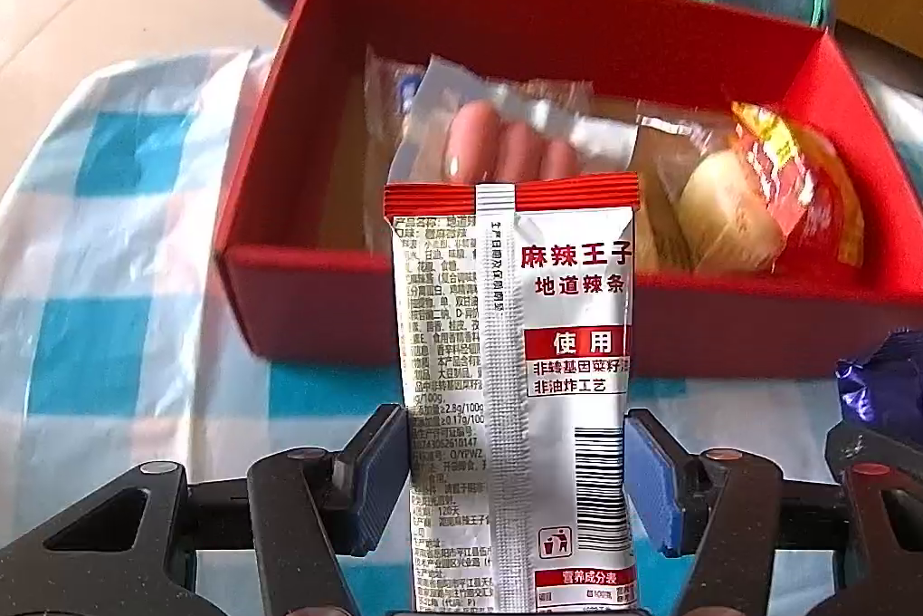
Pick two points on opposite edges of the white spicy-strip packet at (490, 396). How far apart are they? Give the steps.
Actual size ≈ 5.0 cm
Edges: (404, 400), (627, 390)
Size in pixels = √((627 - 404)² + (400 - 390)²) = 223 px
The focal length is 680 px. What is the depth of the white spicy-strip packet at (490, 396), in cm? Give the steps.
Distance from the camera = focal length × actual size / size in pixels = 680 × 5.0 / 223 = 15.2 cm
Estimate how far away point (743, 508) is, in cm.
8.5
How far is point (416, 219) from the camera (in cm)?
15.5
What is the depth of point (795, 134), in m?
0.276
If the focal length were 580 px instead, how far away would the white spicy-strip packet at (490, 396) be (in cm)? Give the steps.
Distance from the camera = focal length × actual size / size in pixels = 580 × 5.0 / 223 = 13.0 cm
